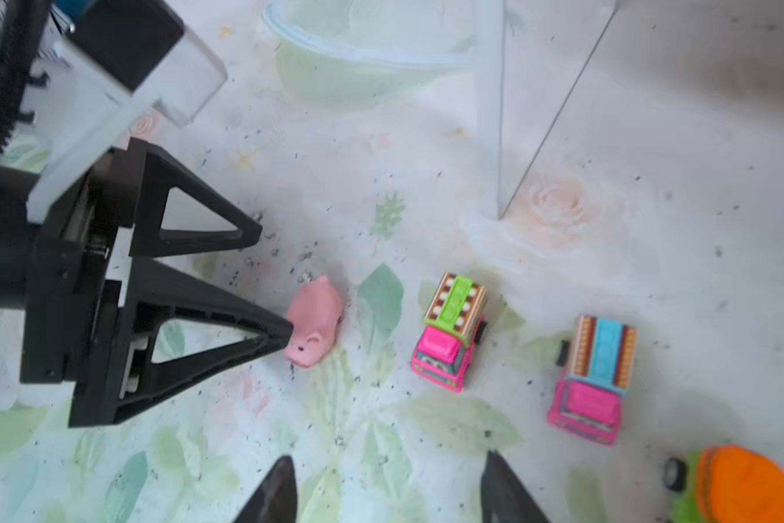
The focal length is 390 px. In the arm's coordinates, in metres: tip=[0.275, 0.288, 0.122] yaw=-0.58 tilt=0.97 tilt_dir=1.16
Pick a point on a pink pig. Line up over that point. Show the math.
Pink pig: at (315, 309)
Going straight down, the gripper lands at: (439, 472)
Offset right in the image ≈ -0.063 m
Offset up in the image ≈ 0.077 m
Image right, in the arm's axes = (cos(yaw), sin(yaw)) = (cos(-0.58), sin(-0.58)) = (0.836, -0.548)
Image up, in the arm's axes = (-sin(yaw), cos(yaw)) = (0.548, 0.836)
Move = offset right · image right + offset up · image up = -0.063 · (0.836, -0.548) + 0.077 · (0.548, 0.836) = (-0.010, 0.099) m
Target = tip + move = (0.275, 0.288) + (-0.010, 0.099) = (0.265, 0.387) m
Length of the move = √((-0.010)² + 0.099²) = 0.100 m
Lined up before moving (within 0.02 m)? 0.100 ≥ 0.02, so no
